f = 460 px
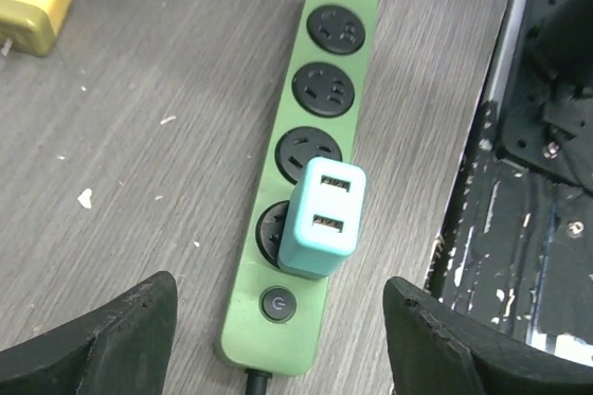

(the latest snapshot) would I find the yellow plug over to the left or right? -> left
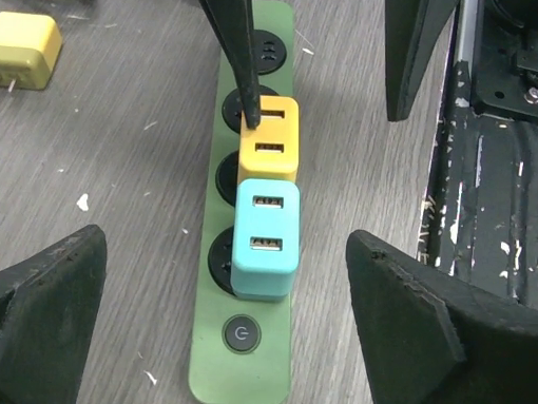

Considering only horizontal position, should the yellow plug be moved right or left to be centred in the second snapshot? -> right
